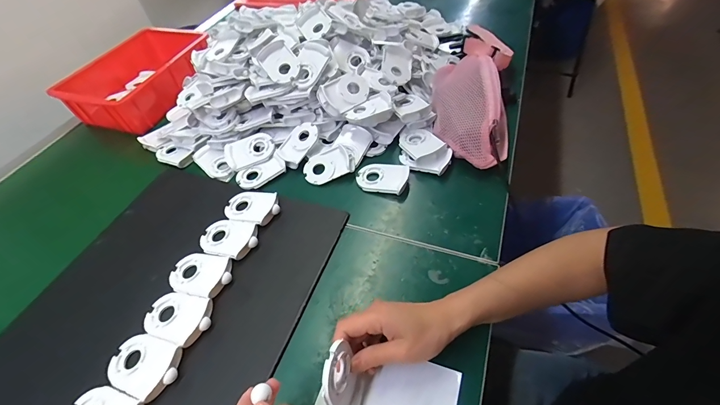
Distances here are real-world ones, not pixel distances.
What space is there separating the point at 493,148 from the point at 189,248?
473 millimetres

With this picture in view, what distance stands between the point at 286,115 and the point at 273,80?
0.06 metres

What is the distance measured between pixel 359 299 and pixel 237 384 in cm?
17.5

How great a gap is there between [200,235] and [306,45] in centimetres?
36.8

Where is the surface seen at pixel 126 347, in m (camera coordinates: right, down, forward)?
(-0.279, 0.173, 0.391)

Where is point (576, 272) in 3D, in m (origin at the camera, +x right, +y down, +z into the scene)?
(0.225, 0.073, 0.340)

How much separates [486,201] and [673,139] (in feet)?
3.52

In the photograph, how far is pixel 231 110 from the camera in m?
0.59

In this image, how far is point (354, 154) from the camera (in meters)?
0.56

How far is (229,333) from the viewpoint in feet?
1.34

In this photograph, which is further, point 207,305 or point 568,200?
point 568,200

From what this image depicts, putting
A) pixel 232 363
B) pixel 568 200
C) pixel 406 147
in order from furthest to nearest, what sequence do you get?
pixel 568 200
pixel 406 147
pixel 232 363

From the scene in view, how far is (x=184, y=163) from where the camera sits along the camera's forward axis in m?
0.60

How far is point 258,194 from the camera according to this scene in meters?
0.52

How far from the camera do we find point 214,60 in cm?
62.1

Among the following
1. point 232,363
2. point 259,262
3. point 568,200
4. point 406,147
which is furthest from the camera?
point 568,200

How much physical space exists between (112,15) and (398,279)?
1290 mm

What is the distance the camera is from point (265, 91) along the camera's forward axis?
0.58 m

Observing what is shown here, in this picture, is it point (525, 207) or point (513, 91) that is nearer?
point (513, 91)

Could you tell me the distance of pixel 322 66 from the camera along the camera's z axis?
0.57 meters

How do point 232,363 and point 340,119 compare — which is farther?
point 340,119

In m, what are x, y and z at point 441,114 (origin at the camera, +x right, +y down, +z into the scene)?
(0.140, -0.152, 0.563)

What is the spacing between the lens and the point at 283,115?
603mm
